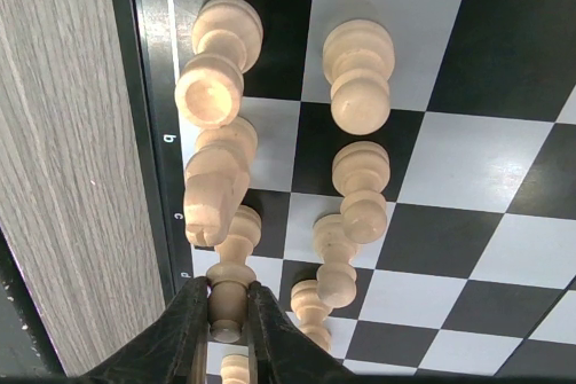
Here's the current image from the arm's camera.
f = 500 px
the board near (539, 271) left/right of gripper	right
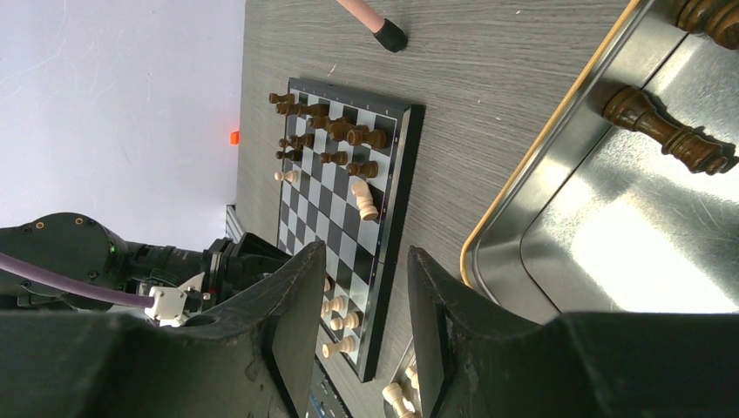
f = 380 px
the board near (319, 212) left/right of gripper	left
